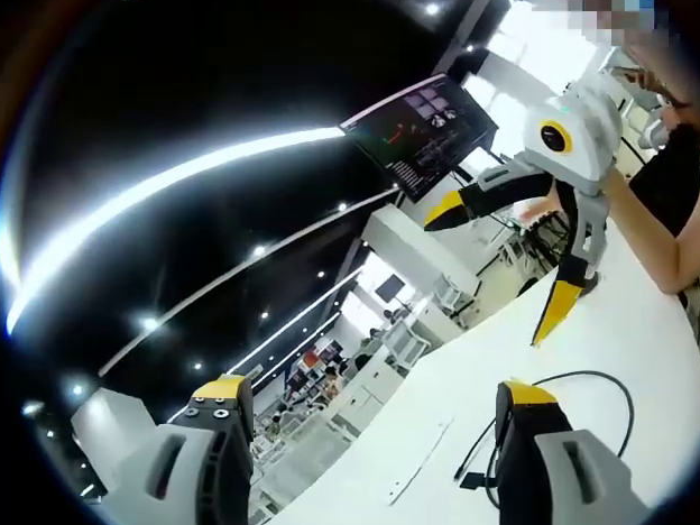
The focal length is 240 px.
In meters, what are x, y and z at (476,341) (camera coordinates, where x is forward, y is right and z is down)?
(0.805, 0.496, 0.313)

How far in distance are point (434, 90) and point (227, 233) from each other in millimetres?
2783

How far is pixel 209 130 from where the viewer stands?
5.381 feet

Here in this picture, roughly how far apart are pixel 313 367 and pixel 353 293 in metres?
2.033

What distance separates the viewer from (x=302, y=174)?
307.3cm

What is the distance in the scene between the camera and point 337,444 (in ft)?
6.366

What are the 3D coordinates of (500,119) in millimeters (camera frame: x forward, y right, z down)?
(2970, 2565, -2570)

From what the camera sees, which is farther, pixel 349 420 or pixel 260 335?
pixel 260 335

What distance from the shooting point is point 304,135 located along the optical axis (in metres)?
1.930

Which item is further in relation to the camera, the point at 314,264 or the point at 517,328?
the point at 314,264

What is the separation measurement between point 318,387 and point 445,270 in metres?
3.755

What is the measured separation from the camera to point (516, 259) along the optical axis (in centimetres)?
190.9

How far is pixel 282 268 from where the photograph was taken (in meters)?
4.123

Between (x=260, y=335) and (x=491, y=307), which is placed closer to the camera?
(x=491, y=307)

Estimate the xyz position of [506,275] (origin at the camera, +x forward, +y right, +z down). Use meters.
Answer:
(3.246, 2.533, 0.192)

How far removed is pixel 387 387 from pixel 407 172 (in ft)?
7.557

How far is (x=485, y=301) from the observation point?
333.4cm

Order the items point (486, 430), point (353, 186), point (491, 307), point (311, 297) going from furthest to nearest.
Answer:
point (311, 297)
point (353, 186)
point (491, 307)
point (486, 430)

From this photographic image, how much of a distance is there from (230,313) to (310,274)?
1.882 meters

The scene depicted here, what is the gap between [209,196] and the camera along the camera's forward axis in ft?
7.379

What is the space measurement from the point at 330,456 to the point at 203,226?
292.2cm

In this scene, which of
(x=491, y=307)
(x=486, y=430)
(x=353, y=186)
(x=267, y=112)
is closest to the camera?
(x=486, y=430)

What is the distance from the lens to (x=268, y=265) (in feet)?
12.412
